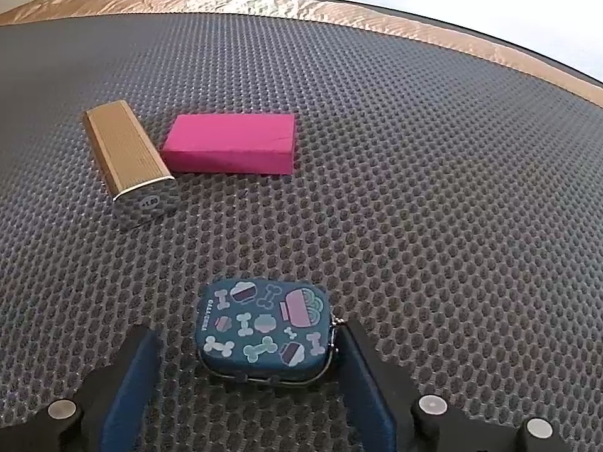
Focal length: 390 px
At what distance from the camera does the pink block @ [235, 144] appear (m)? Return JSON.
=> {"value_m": 0.177}
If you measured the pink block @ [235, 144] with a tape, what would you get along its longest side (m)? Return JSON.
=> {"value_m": 0.062}
